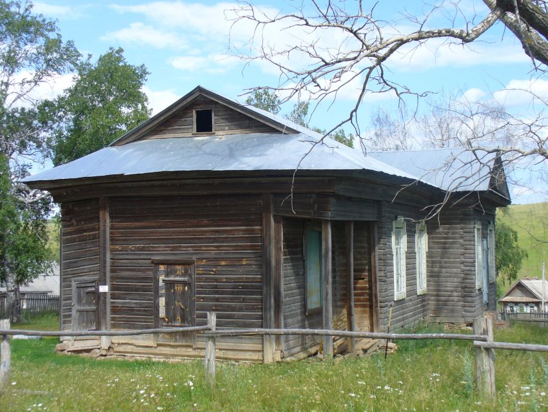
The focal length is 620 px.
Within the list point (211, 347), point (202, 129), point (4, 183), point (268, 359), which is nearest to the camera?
point (211, 347)

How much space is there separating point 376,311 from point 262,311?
3.71 meters

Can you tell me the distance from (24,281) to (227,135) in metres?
18.0

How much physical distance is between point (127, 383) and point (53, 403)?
3.31ft

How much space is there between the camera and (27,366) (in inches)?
405

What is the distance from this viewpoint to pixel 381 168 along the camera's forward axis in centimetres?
1366

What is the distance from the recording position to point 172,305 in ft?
40.3

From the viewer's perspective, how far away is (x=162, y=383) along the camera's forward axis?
8047 millimetres

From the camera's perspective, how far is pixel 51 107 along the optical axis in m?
26.6

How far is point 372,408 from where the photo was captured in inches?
265

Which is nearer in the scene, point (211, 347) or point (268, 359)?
point (211, 347)

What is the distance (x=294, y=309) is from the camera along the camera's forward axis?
12.2 m

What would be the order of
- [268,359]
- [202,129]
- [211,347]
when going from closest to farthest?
[211,347]
[268,359]
[202,129]

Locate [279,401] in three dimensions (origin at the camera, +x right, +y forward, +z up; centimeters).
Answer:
(6, 725, -228)

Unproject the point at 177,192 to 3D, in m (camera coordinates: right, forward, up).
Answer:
(-1.89, 12.19, 0.27)

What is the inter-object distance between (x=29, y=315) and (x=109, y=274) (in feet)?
55.6

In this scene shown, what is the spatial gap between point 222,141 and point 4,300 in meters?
17.9

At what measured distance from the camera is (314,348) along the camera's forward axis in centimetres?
1271

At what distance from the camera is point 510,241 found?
125 feet

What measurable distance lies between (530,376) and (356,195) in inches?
223

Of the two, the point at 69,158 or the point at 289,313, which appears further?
the point at 69,158

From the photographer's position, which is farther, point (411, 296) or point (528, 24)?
point (411, 296)

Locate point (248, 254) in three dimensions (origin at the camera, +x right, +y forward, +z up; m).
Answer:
(-0.48, 11.76, -0.91)
